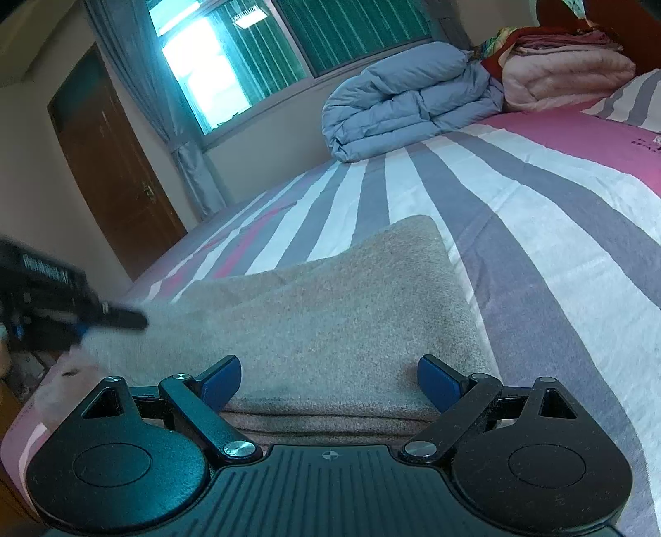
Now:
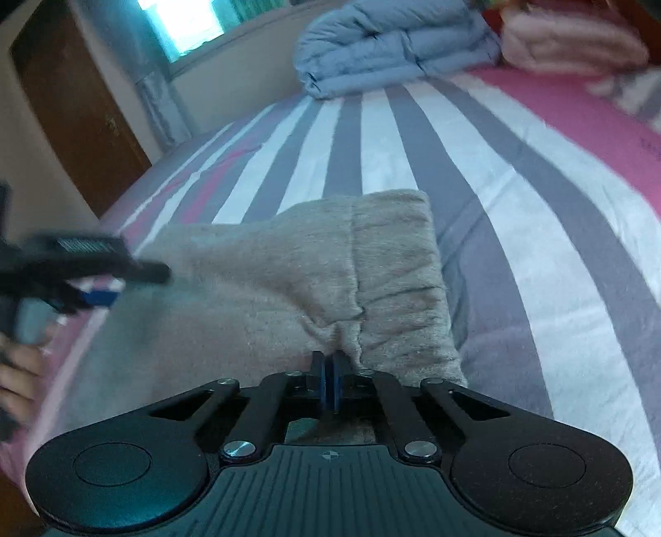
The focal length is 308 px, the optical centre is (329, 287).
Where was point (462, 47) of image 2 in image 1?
[470, 99]
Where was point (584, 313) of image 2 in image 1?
[592, 265]
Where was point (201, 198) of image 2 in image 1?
[242, 247]
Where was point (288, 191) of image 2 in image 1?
[324, 231]
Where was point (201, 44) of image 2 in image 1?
[231, 117]
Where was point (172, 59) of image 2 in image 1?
[205, 131]
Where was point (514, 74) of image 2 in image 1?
[519, 115]
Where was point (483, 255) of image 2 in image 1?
[496, 243]
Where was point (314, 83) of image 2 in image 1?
[341, 147]
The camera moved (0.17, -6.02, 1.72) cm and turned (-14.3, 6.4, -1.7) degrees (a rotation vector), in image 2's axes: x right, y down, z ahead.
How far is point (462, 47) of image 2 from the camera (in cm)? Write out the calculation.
Same point in image 1: (470, 99)
Lens distortion: too large to triangulate
Estimated depth ≈ 54.8 cm
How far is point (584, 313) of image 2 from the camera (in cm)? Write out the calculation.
Same point in image 1: (592, 265)
Lens distortion: too large to triangulate
Estimated depth ≈ 13.1 cm
